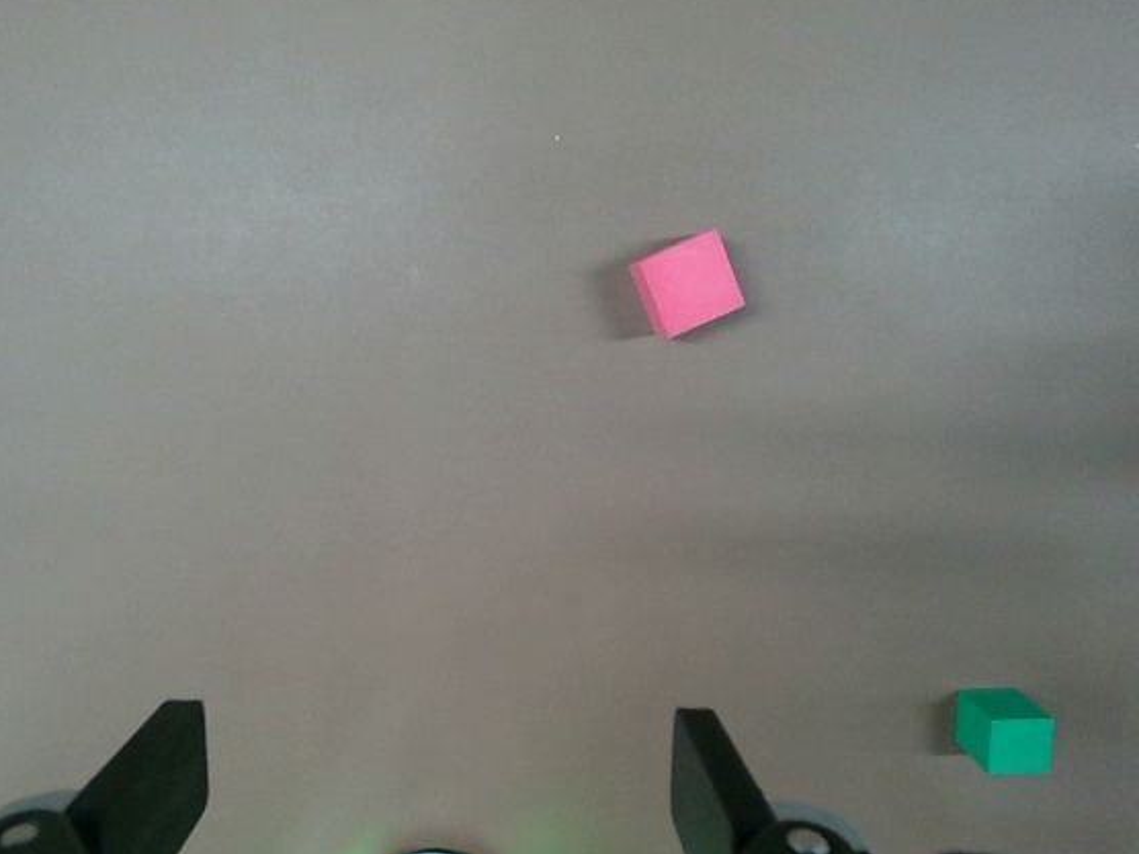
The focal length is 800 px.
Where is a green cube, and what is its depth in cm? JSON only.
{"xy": [1000, 728], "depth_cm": 63.6}
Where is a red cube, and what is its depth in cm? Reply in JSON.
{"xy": [687, 287], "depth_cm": 56.9}
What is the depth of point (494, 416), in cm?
65.5
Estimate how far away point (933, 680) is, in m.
0.681
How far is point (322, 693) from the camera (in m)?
0.711
